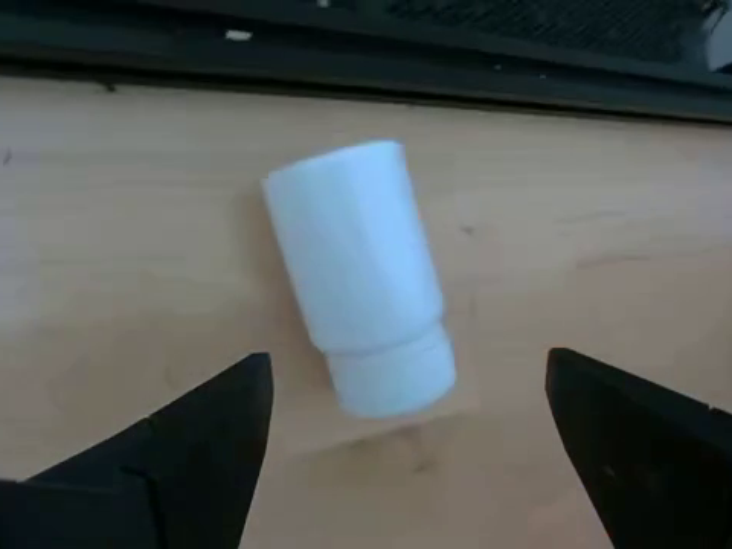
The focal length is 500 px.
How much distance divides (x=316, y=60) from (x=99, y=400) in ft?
0.362

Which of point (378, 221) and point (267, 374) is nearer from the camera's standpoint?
point (267, 374)

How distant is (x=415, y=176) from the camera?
6.80 inches

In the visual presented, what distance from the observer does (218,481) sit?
0.076 m

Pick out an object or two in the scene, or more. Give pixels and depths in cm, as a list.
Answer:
- pill bottle (360, 275): 13.2 cm

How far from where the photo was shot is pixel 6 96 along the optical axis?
4.70 inches

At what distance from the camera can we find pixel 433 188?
0.579 ft

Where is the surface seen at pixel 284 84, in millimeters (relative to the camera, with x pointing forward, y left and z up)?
(149, 25, 57)

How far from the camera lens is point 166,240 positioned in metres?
0.136

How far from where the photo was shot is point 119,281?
13.0cm

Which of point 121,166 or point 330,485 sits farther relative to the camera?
point 330,485

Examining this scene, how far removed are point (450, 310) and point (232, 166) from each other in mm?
90

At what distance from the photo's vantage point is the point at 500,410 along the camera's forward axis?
190 mm

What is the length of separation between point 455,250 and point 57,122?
0.420ft

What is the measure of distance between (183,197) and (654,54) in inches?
8.28

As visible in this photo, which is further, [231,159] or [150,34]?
[231,159]

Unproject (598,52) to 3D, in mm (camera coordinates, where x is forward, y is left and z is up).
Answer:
(194, -91, 87)

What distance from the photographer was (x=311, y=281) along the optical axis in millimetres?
136
